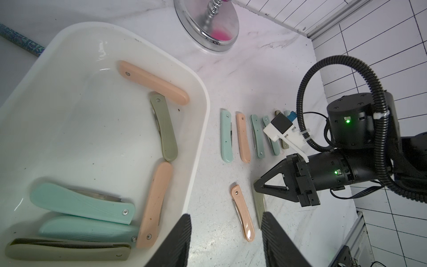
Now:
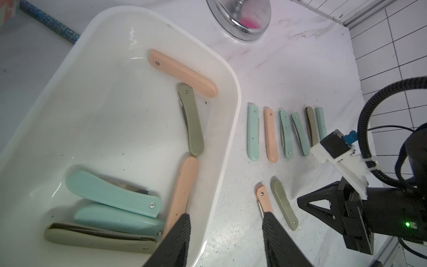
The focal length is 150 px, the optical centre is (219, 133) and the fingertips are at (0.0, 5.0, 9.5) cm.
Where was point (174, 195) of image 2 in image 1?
[147, 200]
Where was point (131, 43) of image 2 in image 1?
[100, 54]
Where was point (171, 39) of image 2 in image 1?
[139, 52]
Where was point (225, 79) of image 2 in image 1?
[195, 88]
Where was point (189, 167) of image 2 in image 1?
[163, 172]
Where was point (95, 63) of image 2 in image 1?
[61, 76]
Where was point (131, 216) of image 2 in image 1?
[103, 225]
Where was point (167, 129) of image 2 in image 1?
[139, 137]
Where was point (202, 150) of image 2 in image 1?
[176, 156]
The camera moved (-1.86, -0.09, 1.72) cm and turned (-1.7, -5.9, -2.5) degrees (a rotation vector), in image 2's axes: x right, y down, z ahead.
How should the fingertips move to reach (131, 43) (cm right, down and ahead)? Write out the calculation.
Match in image 1: (100, 54)
Lens distortion: small
With the camera's turn undone = (100, 54) rotated by (1.7, 5.9, 2.5) degrees = (125, 50)
Shift in y = 50 - 43 = 7 px, too small to triangulate
Depth by eye ≈ 18.6 cm
Right of the camera ≈ -11.0 cm
Down from the camera ≈ -10.6 cm
Offset = (right, down, depth) - fingertips = (-11.0, -10.6, 18.6) - (0.0, 5.0, 9.5) = (-11.0, -15.6, 9.1) cm
Between the fingers? no
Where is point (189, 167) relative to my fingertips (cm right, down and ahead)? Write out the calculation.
Match in image 1: (163, 172)
Lens distortion: small
With the camera's turn undone = (163, 172) rotated by (1.7, 5.9, 2.5) degrees = (179, 164)
Shift in x = 179 - 189 = -10 px
Pixels from centre = 179 - 219 = -40 px
Depth = (focal length · move right - pixels from centre · move ahead) / shift = (150 · (-1.86) - (-40) · 1.72) / (-10) = (-279 - (-68.8)) / (-10) = -210.2 / (-10) = 21.0 cm
Right of the camera ≈ -4.3 cm
Down from the camera ≈ 4.4 cm
Offset = (right, down, depth) - fingertips = (-4.3, 4.4, 21.0) - (0.0, 5.0, 9.5) = (-4.3, -0.6, 11.5) cm
Between the fingers? no
